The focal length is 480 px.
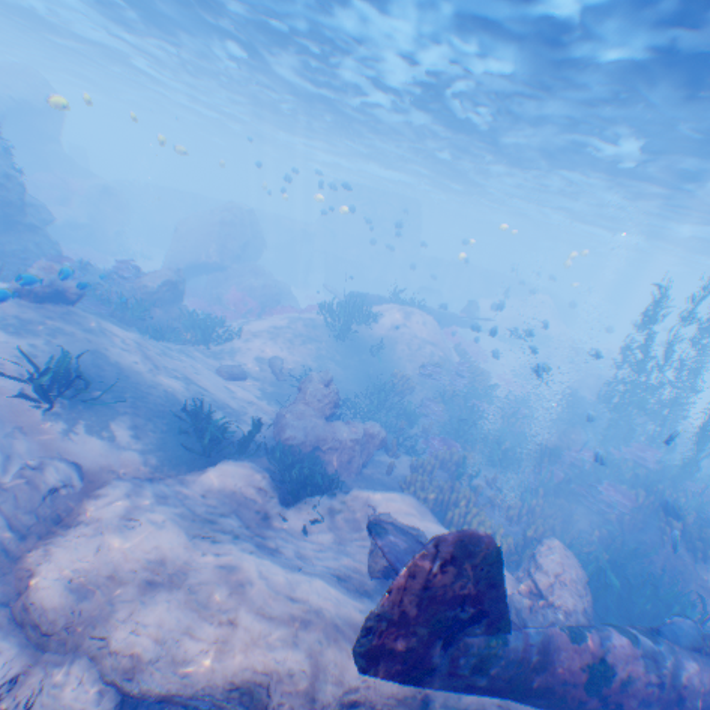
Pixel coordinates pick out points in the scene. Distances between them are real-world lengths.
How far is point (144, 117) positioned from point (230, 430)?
65679 millimetres

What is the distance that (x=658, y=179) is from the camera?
2445cm

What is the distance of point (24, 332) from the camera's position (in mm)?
10765

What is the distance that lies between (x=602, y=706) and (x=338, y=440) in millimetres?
8110

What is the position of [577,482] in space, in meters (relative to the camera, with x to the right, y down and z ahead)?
(7.46, 4.35, 16.22)

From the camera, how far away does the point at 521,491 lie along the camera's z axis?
50.7 feet

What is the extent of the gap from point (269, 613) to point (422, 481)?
718 cm

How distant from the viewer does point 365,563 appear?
28.8ft

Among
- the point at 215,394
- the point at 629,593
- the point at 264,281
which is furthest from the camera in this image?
the point at 264,281

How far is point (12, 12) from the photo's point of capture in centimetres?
2927

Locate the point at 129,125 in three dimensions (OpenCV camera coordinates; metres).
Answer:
(-37.44, -37.79, 80.76)

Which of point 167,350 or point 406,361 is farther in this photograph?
point 406,361

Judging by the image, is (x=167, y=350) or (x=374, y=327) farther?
(x=374, y=327)

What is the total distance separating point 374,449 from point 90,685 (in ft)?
34.2

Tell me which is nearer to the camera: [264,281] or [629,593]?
[629,593]

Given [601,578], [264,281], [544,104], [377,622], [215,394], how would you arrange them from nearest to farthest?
[377,622], [601,578], [215,394], [544,104], [264,281]

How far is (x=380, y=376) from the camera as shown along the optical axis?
20.4 m

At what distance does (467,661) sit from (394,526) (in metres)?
2.58

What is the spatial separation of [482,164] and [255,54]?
1588 cm

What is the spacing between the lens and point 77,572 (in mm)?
6714

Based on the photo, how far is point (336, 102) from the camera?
27.9 metres

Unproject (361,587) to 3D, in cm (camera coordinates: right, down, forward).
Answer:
(10, 408, 817)

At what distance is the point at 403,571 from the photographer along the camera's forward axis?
184 inches
